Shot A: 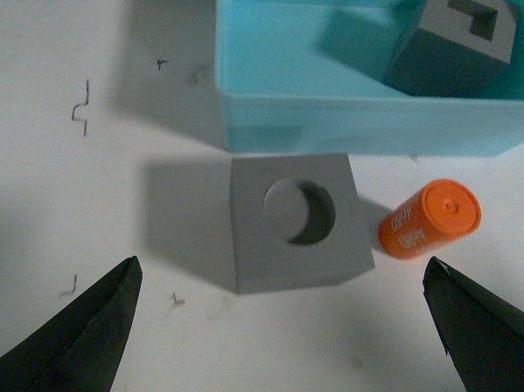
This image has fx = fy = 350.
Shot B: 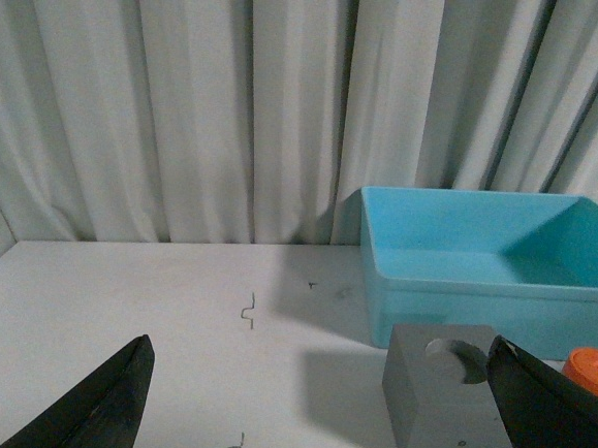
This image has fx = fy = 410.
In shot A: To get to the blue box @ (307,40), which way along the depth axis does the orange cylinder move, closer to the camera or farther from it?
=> Farther
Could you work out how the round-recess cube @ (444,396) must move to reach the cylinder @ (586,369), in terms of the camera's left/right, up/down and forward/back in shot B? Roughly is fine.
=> Right: 5 in, up: 1 in and forward: 1 in
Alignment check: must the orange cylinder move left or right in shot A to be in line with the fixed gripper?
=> Left
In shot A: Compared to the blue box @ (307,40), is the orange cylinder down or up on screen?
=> Down
